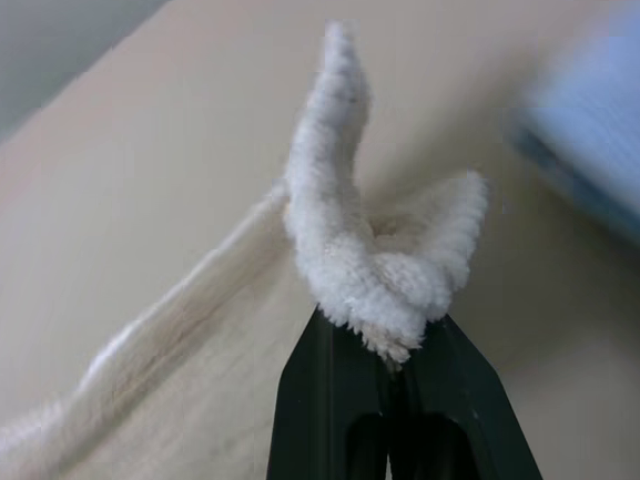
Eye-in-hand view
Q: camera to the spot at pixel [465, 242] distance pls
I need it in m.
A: 0.083
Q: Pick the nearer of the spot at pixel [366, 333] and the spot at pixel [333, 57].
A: spot at pixel [366, 333]
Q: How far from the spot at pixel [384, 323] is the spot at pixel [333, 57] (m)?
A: 0.064
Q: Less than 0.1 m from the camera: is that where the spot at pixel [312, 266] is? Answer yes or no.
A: Yes
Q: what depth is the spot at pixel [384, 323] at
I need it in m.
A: 0.065
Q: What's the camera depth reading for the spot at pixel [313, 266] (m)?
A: 0.072
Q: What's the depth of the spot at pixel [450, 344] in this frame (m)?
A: 0.066
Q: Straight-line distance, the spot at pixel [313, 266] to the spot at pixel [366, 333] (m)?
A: 0.014
